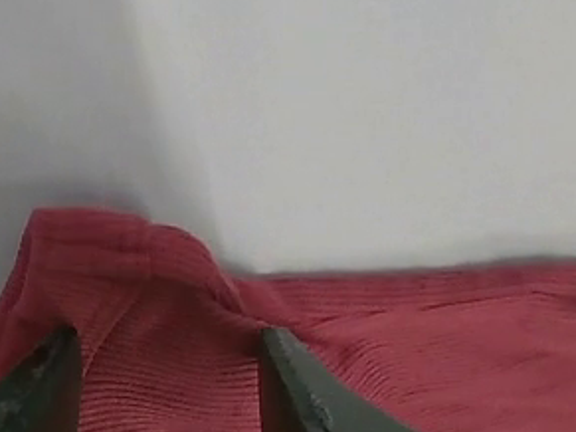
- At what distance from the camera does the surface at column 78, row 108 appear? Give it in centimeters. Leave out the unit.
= 13.8
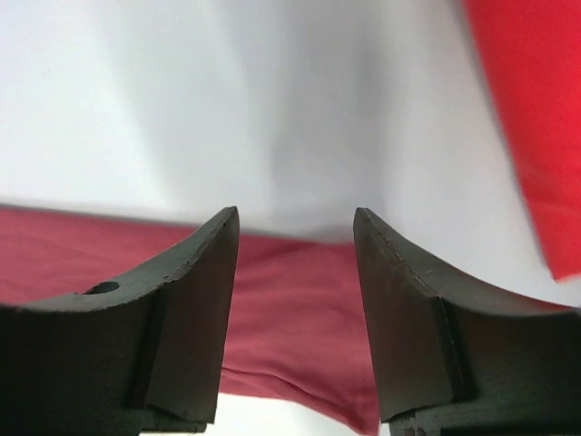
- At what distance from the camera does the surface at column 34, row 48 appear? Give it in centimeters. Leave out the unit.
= 19.5
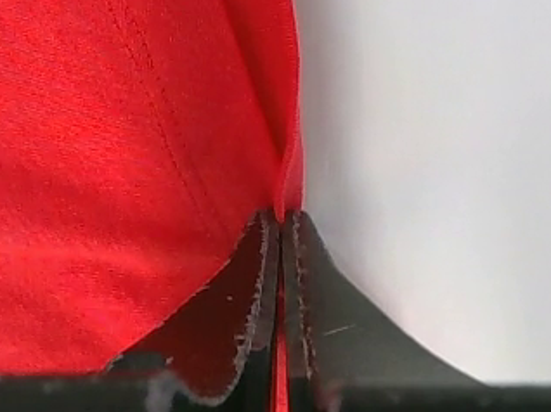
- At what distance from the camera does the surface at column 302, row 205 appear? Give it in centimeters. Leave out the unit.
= 14.6
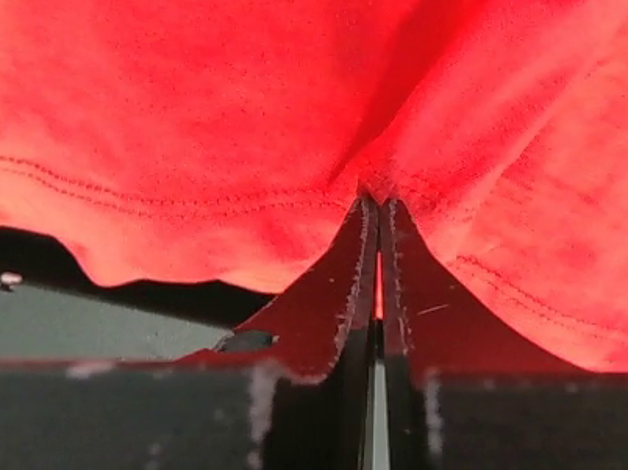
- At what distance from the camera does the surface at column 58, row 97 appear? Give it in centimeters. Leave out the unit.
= 17.1
